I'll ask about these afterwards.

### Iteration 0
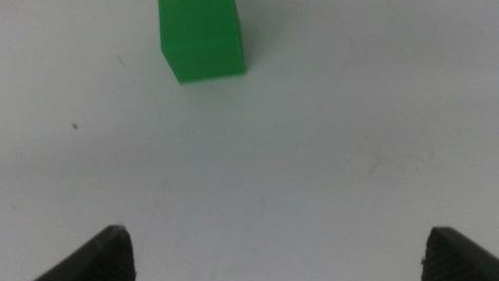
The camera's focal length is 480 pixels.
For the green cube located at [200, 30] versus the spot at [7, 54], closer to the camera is the green cube located at [200, 30].
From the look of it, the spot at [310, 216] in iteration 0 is 0.317 m from the camera.

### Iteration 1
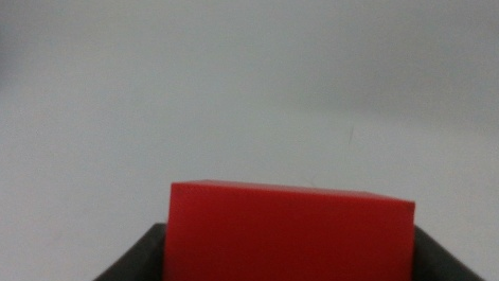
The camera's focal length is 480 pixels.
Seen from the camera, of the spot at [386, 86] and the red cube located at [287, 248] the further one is the spot at [386, 86].
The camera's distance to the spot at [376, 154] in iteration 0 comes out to 0.327 m.

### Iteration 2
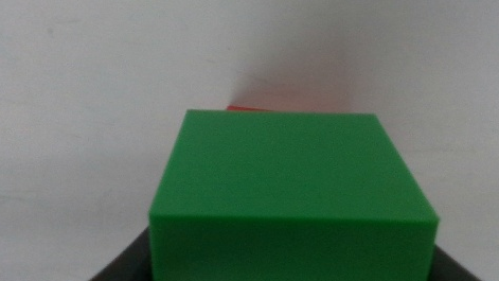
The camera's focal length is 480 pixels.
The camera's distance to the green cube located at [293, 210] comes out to 0.096 m.
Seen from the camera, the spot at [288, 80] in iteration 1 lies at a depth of 0.263 m.
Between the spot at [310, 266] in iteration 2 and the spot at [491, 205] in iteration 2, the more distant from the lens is the spot at [491, 205] in iteration 2.

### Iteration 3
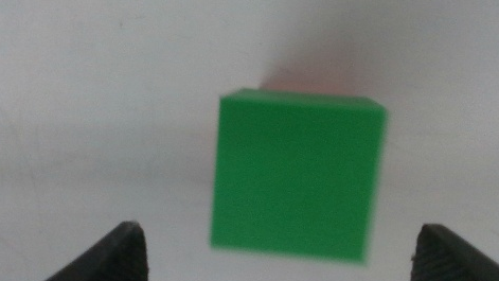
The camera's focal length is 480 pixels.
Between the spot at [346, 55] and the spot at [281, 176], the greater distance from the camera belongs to the spot at [346, 55].
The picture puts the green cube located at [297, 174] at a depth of 0.152 m.
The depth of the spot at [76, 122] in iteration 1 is 0.252 m.
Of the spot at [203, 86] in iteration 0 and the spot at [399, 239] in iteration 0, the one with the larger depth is the spot at [203, 86] in iteration 0.
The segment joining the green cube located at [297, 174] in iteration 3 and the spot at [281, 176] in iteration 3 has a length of 0.005 m.
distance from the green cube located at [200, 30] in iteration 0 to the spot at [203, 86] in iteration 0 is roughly 0.050 m
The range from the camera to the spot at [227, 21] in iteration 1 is 0.263 m.
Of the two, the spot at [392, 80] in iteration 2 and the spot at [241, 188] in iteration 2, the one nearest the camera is the spot at [241, 188] in iteration 2.
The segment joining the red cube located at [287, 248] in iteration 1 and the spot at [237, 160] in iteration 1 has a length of 0.161 m.
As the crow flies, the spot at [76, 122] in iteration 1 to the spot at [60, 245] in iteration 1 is 0.063 m.
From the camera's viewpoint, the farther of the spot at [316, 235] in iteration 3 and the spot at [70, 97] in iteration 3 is the spot at [70, 97] in iteration 3.
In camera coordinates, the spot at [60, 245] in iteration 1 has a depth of 0.247 m.
